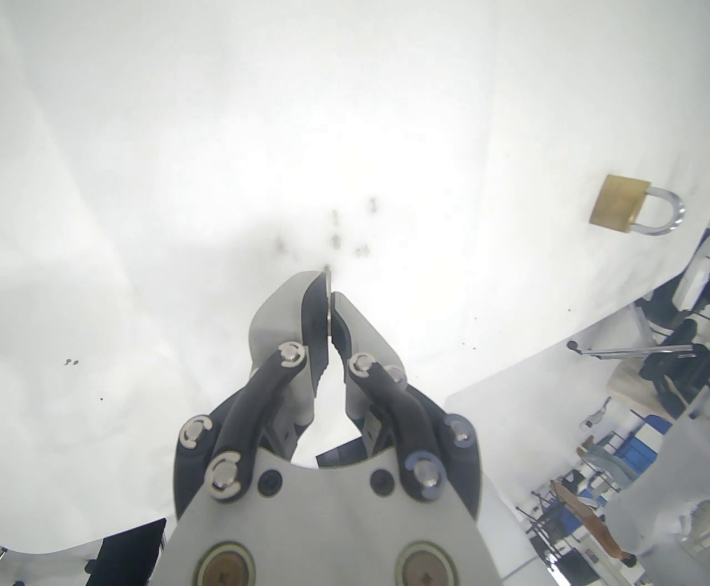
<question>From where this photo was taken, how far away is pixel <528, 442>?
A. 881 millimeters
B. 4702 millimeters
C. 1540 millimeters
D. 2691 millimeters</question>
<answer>D</answer>
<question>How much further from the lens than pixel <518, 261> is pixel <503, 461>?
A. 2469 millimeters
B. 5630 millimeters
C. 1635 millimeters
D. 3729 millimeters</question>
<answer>A</answer>
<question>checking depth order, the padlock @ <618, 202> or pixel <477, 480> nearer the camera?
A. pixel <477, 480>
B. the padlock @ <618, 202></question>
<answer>A</answer>
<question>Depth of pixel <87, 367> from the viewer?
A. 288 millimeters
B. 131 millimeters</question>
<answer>B</answer>
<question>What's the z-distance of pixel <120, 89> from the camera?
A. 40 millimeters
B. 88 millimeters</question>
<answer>B</answer>
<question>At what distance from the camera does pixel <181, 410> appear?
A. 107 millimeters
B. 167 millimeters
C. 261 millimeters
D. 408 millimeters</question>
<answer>B</answer>
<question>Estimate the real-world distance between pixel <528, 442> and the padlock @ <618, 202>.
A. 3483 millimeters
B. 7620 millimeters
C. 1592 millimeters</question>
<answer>A</answer>
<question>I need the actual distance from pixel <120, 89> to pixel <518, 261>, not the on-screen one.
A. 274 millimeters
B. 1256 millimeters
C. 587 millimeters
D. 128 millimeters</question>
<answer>A</answer>
